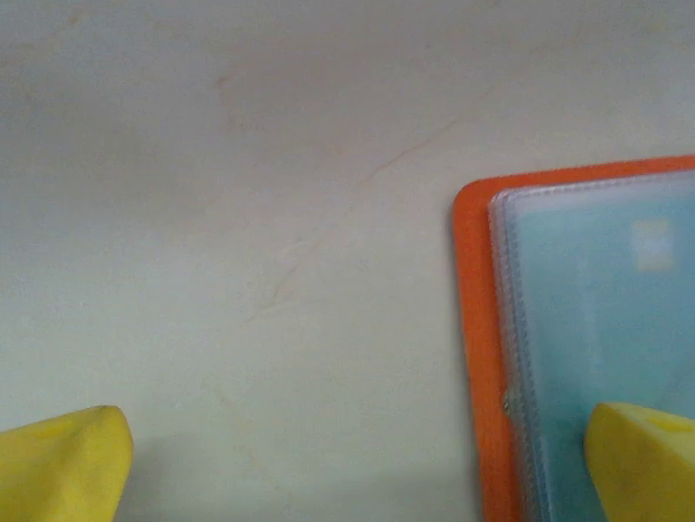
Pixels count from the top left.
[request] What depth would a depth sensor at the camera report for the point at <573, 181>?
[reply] About 0.106 m.
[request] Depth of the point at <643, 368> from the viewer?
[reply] About 0.100 m.
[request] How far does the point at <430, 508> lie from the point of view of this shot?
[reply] About 0.108 m.
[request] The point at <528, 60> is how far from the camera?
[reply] About 0.113 m.
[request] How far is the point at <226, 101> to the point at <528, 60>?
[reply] About 0.076 m.
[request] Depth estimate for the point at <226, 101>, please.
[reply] About 0.115 m.
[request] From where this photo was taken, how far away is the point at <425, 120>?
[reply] About 0.113 m.
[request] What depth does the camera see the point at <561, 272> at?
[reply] About 0.103 m.
